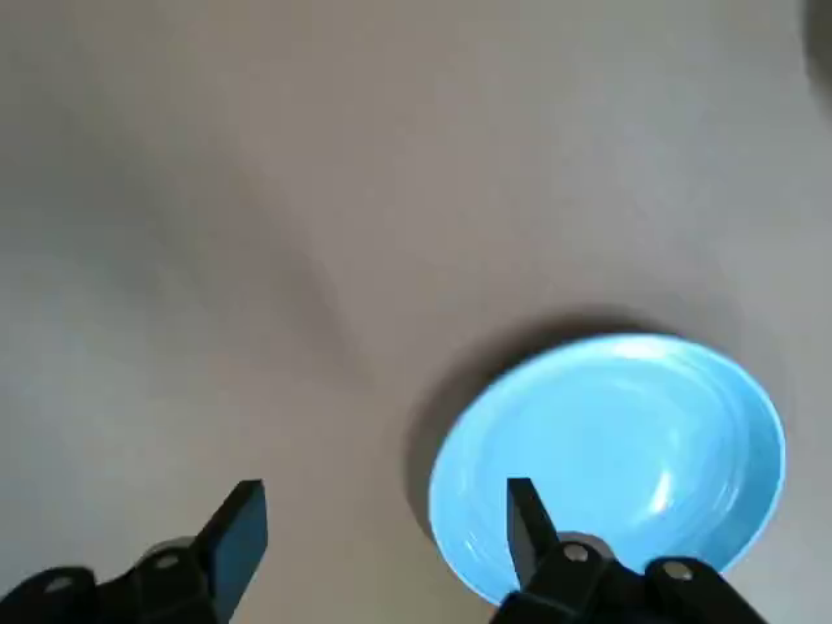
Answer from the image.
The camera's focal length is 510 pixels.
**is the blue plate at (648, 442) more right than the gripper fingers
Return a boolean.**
True

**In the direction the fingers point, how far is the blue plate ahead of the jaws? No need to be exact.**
5 inches forward.

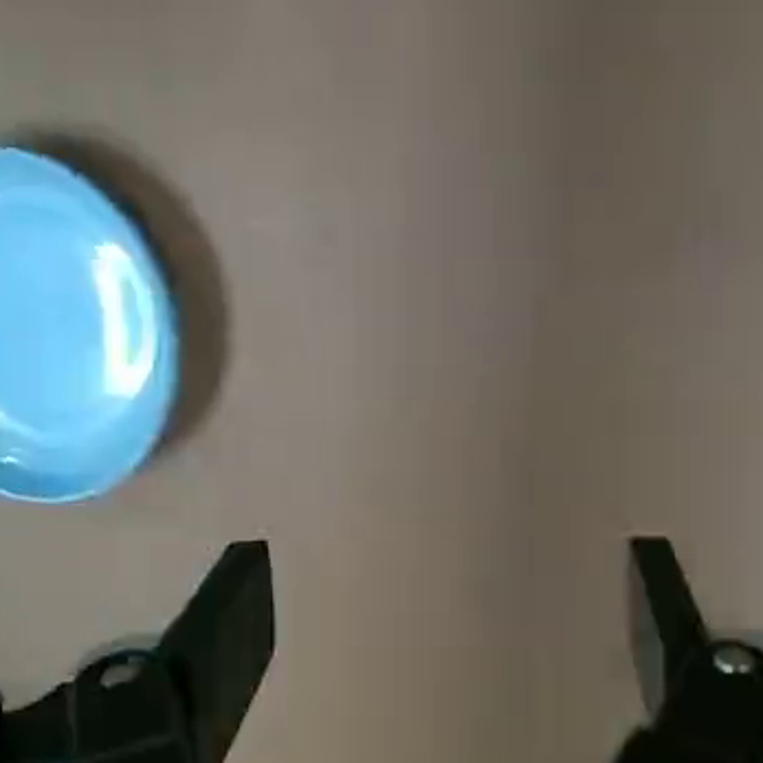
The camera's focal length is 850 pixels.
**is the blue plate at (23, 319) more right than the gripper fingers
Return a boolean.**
False

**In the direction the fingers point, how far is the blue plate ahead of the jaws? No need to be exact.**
13 inches forward.

